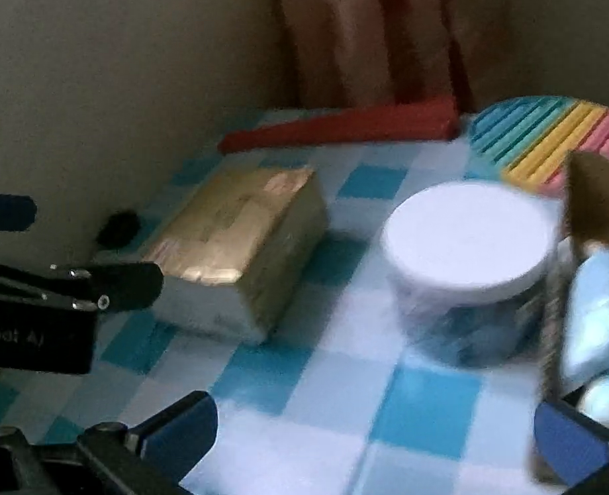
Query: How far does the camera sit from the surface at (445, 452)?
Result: The surface at (445, 452) lies at roughly 23.4 centimetres from the camera.
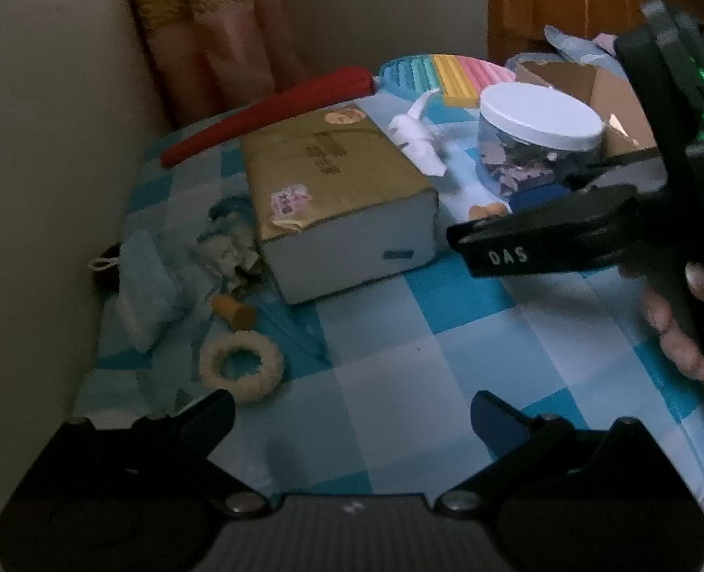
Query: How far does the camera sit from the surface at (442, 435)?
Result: The surface at (442, 435) lies at roughly 15.6 centimetres from the camera.
